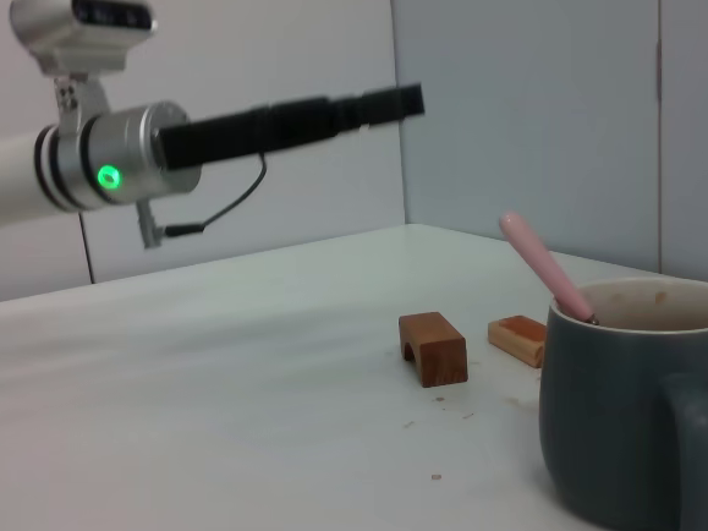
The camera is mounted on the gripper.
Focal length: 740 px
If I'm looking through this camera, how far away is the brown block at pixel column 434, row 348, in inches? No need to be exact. Close to 18 inches.
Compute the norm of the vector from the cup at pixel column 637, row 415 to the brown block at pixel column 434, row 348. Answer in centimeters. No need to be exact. Straight line: 18 centimeters.
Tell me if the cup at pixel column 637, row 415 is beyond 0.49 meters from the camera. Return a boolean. False
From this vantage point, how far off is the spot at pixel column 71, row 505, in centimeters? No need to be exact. Roughly 36 centimeters from the viewpoint.
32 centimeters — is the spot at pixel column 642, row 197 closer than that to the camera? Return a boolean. False
